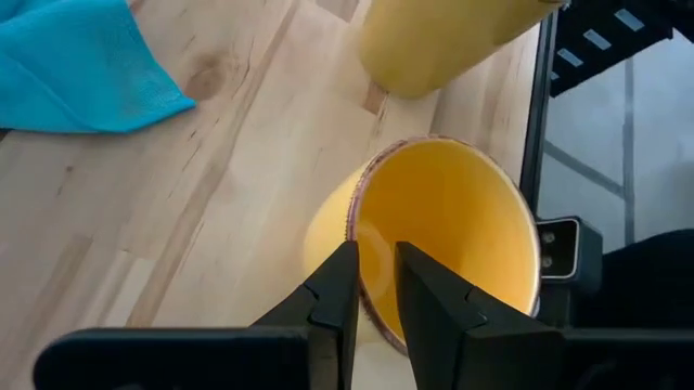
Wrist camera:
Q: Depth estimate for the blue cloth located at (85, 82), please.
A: About 17.5 cm
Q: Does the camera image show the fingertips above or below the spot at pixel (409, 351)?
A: Above
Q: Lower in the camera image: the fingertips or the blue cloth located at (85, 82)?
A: The fingertips
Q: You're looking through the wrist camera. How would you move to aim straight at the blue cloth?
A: Left: 14.4 cm / up: 5.0 cm
